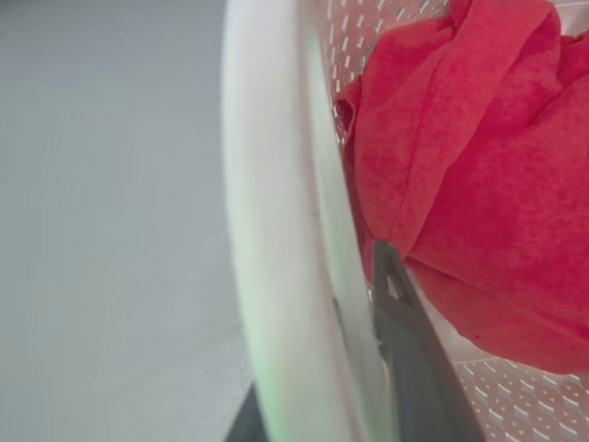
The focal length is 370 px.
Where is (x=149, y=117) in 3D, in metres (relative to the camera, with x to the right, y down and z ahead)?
(-0.092, -0.067, 0.262)

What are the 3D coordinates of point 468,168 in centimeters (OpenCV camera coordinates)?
(8.1, -2.5, 16.3)

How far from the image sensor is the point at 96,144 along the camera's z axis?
0.266 m

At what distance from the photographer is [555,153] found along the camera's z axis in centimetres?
15.2

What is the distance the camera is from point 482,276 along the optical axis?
16.7cm

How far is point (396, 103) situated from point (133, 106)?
18.4 cm

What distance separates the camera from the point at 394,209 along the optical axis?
0.527 feet

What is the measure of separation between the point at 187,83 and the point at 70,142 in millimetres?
84

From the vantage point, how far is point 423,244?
17.1 cm

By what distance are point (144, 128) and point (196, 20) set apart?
3.20 inches

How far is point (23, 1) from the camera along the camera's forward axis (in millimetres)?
288

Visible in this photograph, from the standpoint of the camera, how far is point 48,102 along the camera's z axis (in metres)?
0.275

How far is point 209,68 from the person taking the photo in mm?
258

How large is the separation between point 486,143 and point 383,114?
0.166ft

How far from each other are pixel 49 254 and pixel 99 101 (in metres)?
0.104

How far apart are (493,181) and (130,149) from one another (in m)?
0.222

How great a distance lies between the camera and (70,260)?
9.82 inches

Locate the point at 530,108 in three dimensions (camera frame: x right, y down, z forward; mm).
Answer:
(112, -55, 161)
